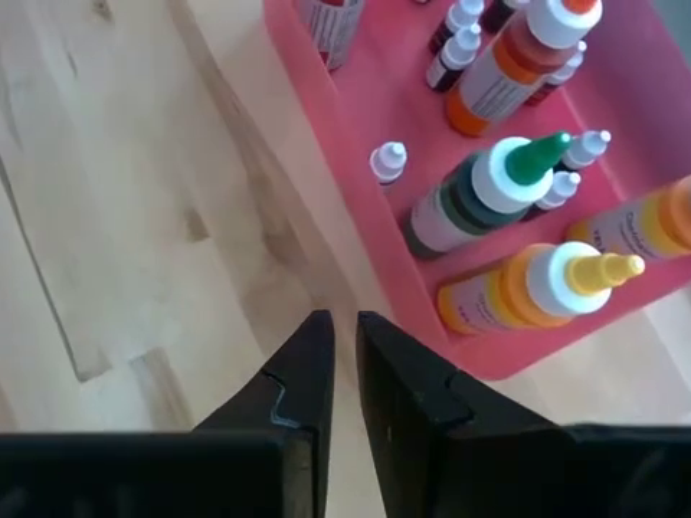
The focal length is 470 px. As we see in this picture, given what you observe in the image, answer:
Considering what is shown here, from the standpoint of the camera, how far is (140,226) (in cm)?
24.3

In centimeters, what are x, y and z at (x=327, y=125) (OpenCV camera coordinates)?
(-1.0, -6.9, 24.2)

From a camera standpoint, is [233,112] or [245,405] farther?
[233,112]

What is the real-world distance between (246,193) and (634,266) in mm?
184

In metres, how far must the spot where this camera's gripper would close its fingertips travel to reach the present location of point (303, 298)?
0.147

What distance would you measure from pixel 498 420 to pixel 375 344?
0.031 meters

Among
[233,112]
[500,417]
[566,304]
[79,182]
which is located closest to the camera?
[500,417]

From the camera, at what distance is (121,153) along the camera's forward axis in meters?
0.249

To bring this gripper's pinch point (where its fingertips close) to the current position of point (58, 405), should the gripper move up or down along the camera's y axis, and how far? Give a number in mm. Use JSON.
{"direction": "down", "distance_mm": 53}

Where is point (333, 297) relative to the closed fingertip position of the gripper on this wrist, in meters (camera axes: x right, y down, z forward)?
(-0.009, 0.003, 0.149)

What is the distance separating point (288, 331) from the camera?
25.0 centimetres

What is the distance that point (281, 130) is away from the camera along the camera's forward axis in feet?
0.891

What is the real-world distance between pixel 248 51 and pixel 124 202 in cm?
11.7

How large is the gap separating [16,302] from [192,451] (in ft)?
0.796

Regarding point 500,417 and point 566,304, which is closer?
point 500,417

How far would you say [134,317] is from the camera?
0.766 feet

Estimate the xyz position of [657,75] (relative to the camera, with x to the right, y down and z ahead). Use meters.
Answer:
(0.171, -0.101, 0.270)

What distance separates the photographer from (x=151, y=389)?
22.8 centimetres

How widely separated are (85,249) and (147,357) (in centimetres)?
6.5

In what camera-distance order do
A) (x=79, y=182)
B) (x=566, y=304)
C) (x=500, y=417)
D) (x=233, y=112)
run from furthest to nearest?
(x=233, y=112) → (x=79, y=182) → (x=566, y=304) → (x=500, y=417)

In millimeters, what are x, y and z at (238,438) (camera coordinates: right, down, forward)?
(-8, 14, 36)

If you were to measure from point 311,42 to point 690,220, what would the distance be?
18.7cm

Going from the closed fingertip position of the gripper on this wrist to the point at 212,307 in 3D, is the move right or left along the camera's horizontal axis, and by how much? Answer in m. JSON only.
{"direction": "left", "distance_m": 0.072}

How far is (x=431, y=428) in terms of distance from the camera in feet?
0.218

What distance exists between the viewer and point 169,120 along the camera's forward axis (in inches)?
10.17

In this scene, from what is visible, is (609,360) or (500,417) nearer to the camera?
(500,417)

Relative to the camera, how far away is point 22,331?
0.220m
